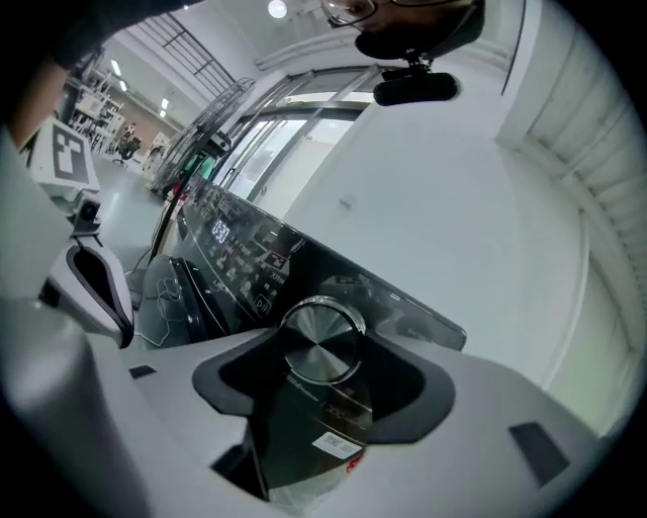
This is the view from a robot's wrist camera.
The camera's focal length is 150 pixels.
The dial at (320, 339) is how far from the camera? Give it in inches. about 3.8 inches
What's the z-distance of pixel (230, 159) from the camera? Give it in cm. about 226.9 centimetres
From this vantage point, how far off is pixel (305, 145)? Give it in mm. about 1723 millimetres
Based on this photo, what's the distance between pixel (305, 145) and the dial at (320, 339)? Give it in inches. about 88.1 inches
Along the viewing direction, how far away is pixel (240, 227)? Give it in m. about 0.143 metres
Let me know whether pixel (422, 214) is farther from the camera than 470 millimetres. yes
